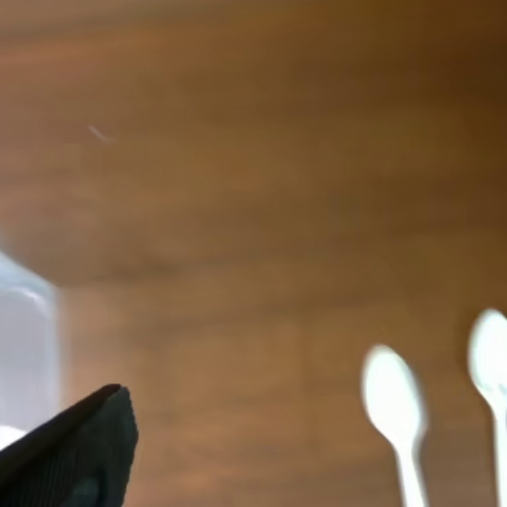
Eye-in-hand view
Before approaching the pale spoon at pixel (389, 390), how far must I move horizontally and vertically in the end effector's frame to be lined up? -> Move the gripper 4.3 centimeters to the right and 17.5 centimeters down.
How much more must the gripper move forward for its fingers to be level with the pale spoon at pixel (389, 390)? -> 19.7 centimeters along the approach axis.
